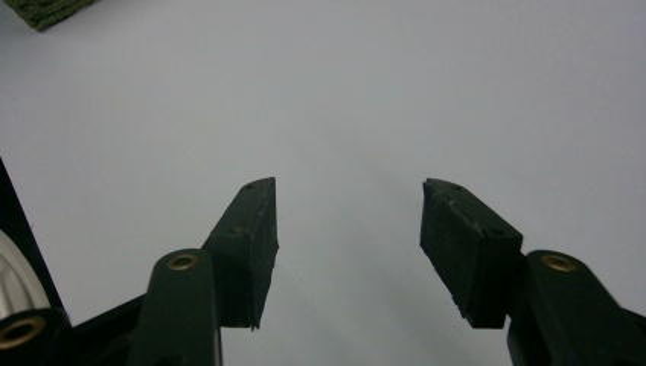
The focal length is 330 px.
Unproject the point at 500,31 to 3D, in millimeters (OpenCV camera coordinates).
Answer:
(152, -130, 282)

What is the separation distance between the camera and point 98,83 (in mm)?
306

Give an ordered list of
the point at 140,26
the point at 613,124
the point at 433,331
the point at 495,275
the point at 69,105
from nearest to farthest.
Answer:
the point at 495,275, the point at 433,331, the point at 613,124, the point at 69,105, the point at 140,26

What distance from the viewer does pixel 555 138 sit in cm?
22.6

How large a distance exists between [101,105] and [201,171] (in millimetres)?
130

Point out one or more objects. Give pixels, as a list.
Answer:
- basket (49,12)

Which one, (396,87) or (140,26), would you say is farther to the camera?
(140,26)

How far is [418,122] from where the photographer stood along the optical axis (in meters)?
0.245

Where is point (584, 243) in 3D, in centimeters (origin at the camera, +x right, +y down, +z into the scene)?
(15.2, 3.5, 19.1)

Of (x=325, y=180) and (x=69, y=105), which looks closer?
(x=325, y=180)

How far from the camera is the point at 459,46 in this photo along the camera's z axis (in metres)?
0.278

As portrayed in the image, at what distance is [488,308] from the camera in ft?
0.246

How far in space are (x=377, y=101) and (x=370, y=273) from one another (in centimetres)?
13.4

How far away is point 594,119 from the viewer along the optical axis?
0.229 metres

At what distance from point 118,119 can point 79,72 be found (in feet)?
0.284

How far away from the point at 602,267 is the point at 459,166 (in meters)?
0.095

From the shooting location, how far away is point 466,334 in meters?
0.175

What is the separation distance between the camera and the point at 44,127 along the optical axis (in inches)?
11.25
